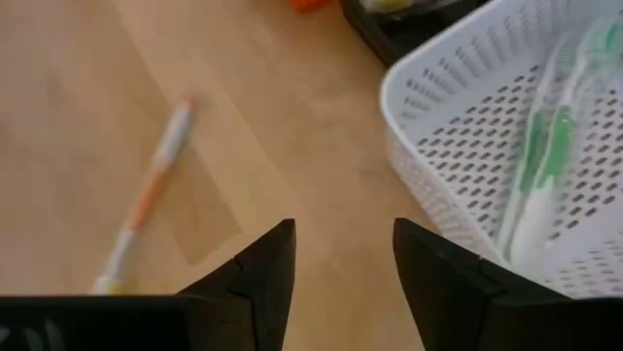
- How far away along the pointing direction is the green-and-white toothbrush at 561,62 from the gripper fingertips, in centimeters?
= 14.3
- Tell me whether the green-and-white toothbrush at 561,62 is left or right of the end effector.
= right
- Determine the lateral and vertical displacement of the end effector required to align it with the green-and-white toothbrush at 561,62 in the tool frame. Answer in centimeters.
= right by 16.7, up by 5.4
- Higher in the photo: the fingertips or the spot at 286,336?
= the fingertips
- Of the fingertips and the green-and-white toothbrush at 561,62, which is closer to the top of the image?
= the green-and-white toothbrush at 561,62
